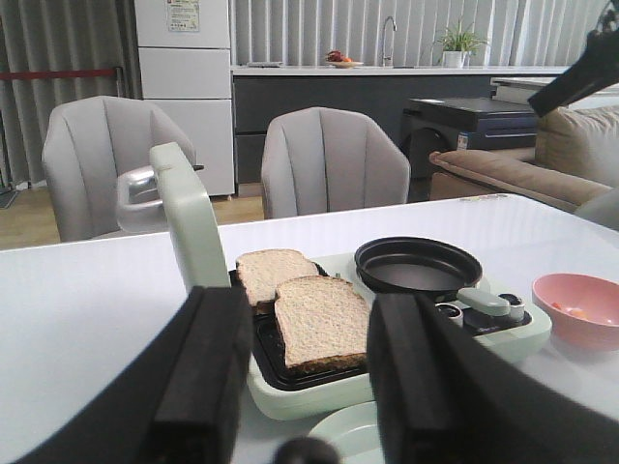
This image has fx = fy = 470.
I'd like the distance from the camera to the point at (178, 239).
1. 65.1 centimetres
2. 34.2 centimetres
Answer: 2
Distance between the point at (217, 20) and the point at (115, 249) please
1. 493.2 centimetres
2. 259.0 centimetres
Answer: 2
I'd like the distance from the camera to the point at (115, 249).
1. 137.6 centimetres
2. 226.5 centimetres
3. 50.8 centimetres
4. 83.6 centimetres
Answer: 4
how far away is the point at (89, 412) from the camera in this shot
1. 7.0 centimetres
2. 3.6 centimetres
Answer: 1
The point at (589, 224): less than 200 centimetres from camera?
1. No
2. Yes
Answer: 2
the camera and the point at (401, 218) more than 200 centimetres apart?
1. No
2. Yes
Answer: 1
